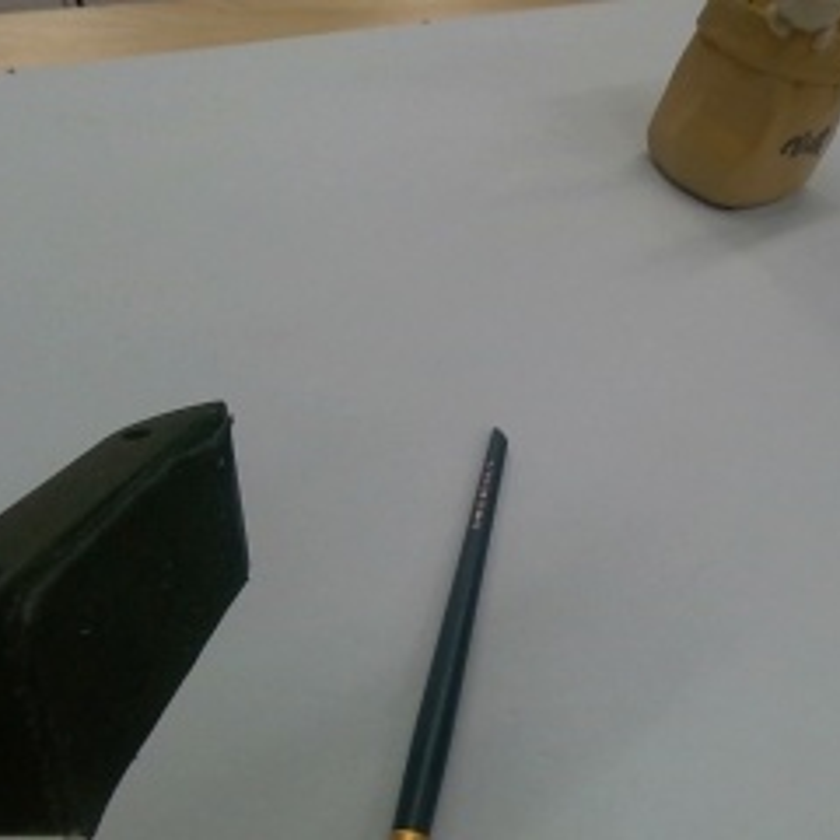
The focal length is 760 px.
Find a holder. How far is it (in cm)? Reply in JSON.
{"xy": [757, 106], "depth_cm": 30.5}
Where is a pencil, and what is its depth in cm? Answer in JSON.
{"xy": [456, 614], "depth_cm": 17.6}
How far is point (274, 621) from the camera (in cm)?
17.1
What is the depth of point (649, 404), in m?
0.244
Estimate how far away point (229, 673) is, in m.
0.161
